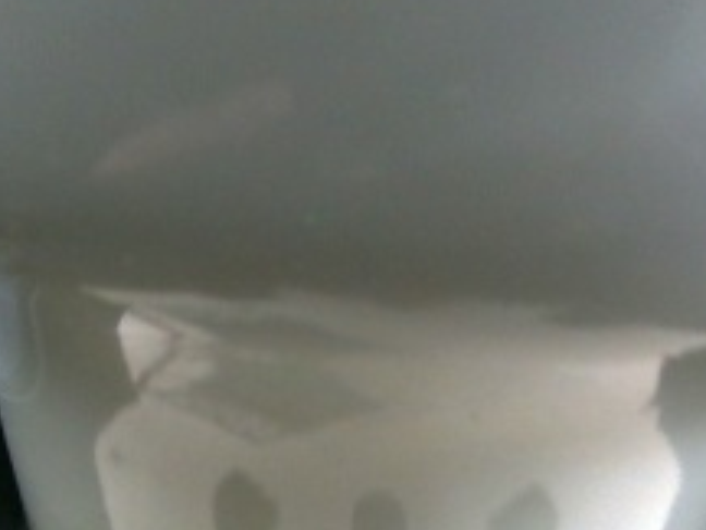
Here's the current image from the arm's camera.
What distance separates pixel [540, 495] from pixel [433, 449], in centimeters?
1.1 cm.
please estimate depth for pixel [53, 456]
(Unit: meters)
0.063 m.
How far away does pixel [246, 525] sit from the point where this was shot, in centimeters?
5.8 cm.
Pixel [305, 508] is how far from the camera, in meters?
0.057 m.
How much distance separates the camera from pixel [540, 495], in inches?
2.4 in.
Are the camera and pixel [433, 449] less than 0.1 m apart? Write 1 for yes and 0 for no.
1
